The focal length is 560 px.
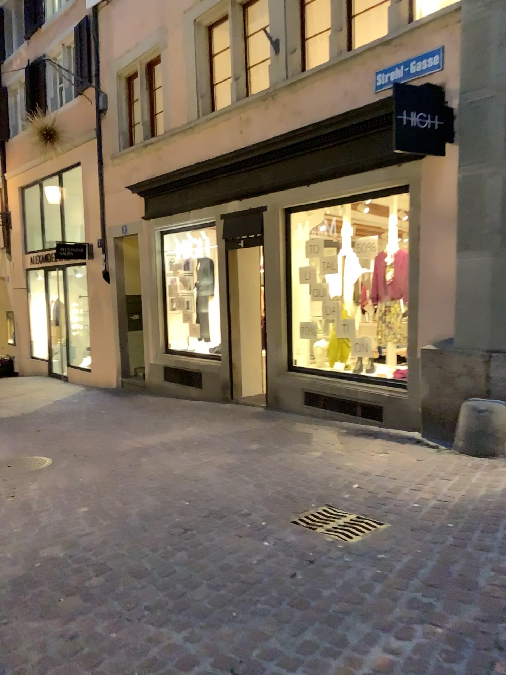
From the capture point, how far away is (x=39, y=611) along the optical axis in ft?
8.20

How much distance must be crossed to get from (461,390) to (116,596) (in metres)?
3.28

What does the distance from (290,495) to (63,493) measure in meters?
1.76

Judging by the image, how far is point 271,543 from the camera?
3.12 meters

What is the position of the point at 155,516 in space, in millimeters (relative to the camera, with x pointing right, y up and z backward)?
(-635, -1229, -3688)

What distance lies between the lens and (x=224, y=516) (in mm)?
3598

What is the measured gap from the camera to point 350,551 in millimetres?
2971

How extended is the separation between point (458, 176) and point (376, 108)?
3.11ft

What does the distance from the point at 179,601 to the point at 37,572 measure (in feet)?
2.87

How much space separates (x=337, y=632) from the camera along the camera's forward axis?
7.27ft

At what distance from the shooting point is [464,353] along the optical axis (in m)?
4.75

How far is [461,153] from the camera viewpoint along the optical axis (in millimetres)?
4707

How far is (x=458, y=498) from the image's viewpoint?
11.9ft

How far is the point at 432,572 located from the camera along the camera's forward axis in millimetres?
2670

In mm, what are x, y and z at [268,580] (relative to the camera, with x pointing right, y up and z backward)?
(81, -1195, -2678)

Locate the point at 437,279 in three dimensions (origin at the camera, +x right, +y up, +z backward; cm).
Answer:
(163, 44, -492)

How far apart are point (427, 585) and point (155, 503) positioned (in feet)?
6.70
